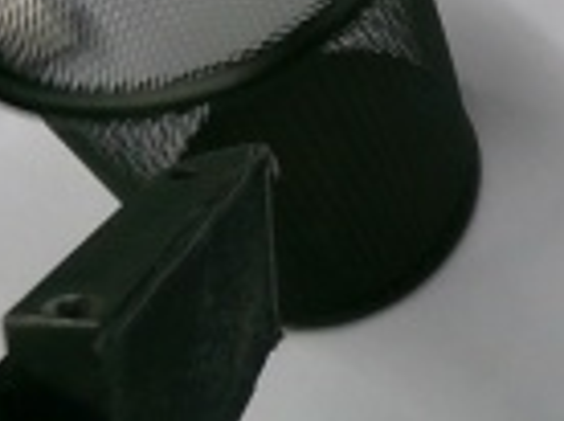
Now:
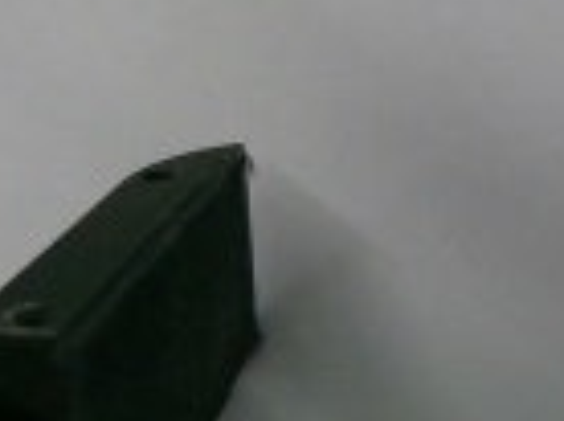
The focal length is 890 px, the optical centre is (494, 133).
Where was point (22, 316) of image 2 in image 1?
on the gripper
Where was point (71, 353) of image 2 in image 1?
on the gripper
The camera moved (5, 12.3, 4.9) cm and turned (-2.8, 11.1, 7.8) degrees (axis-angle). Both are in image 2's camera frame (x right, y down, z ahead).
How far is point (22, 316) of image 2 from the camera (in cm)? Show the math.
Match in image 1: it moves with the camera, so can't triangulate
Depth by eye: about 6.1 cm
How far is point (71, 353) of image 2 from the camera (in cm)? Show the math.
Match in image 1: it moves with the camera, so can't triangulate
Depth by eye: about 6.0 cm
